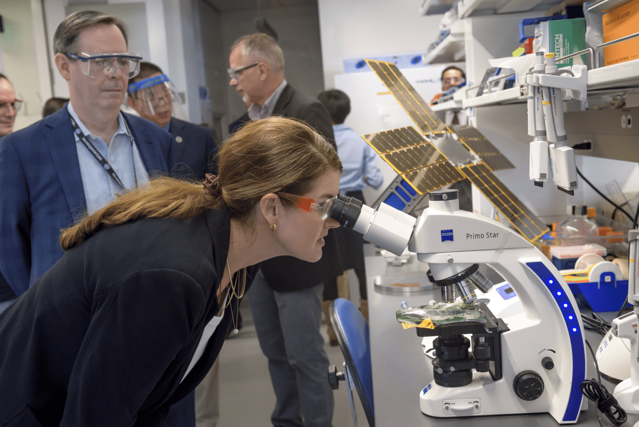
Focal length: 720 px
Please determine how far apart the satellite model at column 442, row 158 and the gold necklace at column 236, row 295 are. 0.64 m.
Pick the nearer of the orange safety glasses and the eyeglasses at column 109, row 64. The orange safety glasses.
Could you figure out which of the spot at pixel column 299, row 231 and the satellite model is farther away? The satellite model.
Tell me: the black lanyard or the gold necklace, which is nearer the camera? The gold necklace.
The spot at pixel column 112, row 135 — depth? 1.80 m.
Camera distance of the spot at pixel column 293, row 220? 1.33 m.
